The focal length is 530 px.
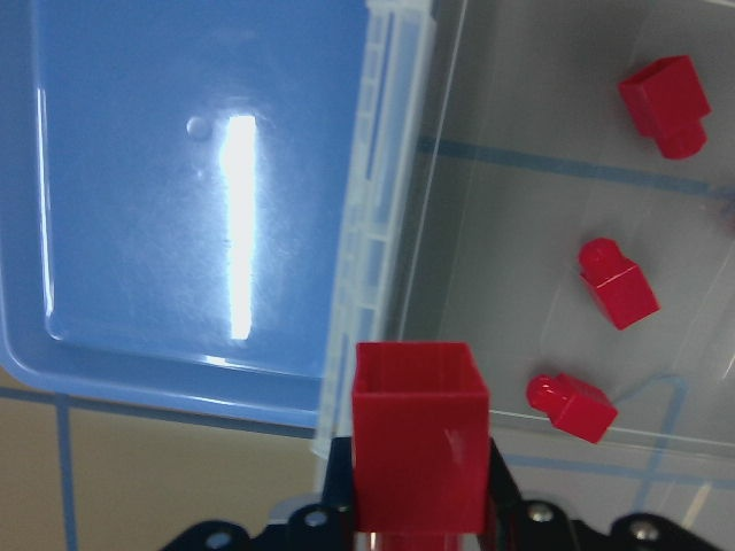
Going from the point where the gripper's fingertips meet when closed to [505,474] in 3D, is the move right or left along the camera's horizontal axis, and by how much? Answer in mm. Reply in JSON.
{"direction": "right", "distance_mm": 21}

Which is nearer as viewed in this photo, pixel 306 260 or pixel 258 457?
pixel 306 260

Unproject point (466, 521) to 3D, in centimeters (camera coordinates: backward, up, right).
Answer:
(-13.2, -6.2, 2.4)

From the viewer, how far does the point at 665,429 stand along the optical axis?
0.420 metres

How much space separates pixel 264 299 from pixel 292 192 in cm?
8.1

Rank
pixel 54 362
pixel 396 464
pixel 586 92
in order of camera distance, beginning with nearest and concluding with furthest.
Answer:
pixel 396 464 → pixel 586 92 → pixel 54 362

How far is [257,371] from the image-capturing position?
40.3 cm

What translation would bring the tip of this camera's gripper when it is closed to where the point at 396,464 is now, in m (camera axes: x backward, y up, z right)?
(0.030, 0.012, -0.006)

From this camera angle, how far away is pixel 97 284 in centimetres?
37.8

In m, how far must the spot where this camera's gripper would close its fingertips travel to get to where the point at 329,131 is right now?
0.243

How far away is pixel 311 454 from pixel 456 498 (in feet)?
1.054

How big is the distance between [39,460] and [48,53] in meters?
0.316

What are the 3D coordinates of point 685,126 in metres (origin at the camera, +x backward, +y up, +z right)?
(-0.309, 0.086, 0.182)

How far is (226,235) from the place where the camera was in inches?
14.45

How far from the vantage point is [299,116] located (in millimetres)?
343

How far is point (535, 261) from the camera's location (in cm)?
37.4

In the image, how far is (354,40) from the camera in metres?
0.328

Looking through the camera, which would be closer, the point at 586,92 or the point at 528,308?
the point at 586,92

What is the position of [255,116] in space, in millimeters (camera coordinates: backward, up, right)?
(-342, 102, -75)

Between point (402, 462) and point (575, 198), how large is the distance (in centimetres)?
28.0

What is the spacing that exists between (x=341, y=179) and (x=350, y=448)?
0.778ft

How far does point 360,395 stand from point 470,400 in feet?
0.088

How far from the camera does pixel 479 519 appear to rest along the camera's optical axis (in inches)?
5.15

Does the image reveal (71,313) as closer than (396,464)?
No

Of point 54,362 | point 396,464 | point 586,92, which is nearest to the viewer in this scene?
point 396,464

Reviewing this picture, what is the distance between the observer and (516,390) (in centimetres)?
40.8

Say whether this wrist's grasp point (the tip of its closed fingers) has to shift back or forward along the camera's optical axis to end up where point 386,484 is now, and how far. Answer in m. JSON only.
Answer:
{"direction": "back", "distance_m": 0.029}
